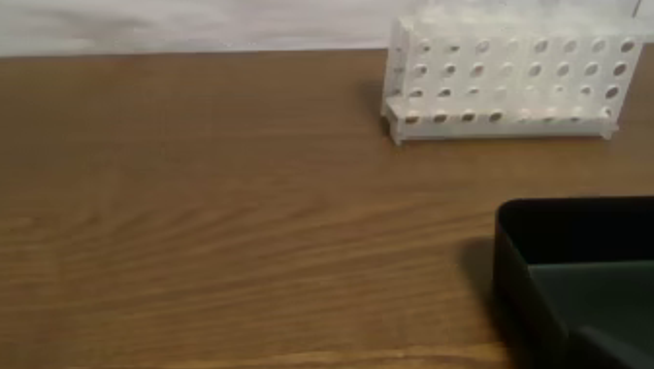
The depth of the spot at 239,222 is 40 cm.
From the camera's viewpoint, the farther of the spot at 354,166 and the spot at 651,346 is the spot at 354,166.
Along the camera's viewing axis, the spot at 162,88 is 54 cm out.
Of the two, the spot at 299,63 and the spot at 534,39, the one nearest the camera is the spot at 534,39.
A string stretched from the spot at 222,121 to the spot at 534,39 would measure 24 cm.
The spot at 354,166 and the spot at 162,88 are 20 cm apart.
Along the camera's viewing axis, the spot at 222,121 is 50 cm out.
